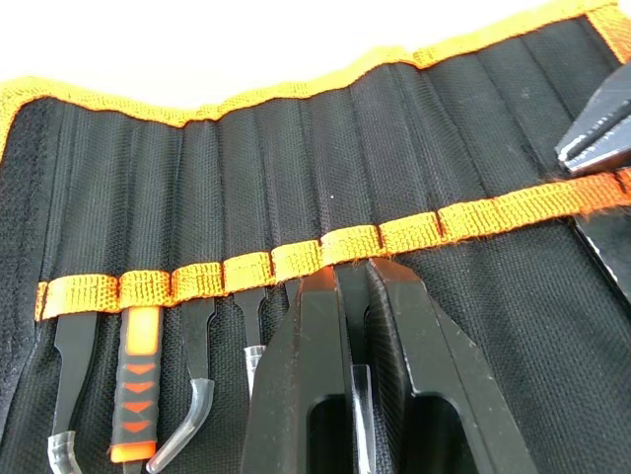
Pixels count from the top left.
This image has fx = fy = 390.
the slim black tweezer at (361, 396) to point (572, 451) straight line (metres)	0.04
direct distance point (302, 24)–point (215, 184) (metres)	0.08
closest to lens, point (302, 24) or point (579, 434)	point (579, 434)
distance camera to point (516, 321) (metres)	0.09
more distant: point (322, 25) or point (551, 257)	point (322, 25)
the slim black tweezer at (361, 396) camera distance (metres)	0.08
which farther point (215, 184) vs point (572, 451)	point (215, 184)
